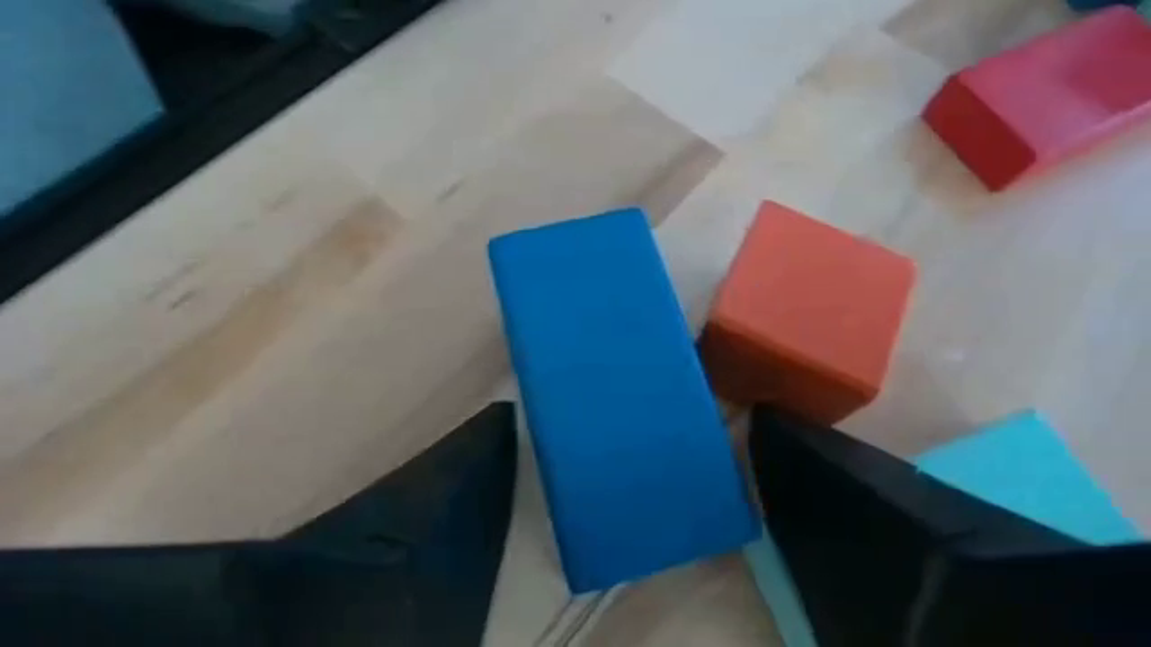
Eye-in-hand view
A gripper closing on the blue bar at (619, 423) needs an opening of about 0.027 meters.
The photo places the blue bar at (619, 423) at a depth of 0.087 meters.
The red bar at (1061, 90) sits 0.139 meters from the camera.
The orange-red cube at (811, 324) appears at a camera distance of 0.096 meters.
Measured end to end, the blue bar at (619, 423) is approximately 0.056 meters.
